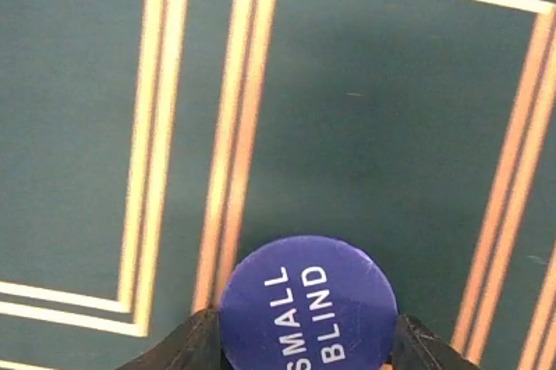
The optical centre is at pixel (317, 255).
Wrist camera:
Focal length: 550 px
Question: xyz of the dark blue disc relative to the camera, in inches, axes x right, y down, z forward.
Answer: [-0.1, 0.5, 5.5]

